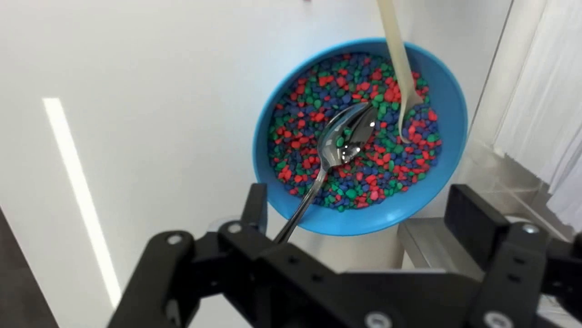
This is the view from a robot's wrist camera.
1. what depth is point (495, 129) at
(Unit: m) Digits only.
0.348
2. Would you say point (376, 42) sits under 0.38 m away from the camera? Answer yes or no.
Yes.
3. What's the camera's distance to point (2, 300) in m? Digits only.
1.579
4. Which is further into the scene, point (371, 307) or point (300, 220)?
point (300, 220)
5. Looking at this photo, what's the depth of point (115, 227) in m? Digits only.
0.359
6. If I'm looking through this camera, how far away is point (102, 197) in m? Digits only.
0.338
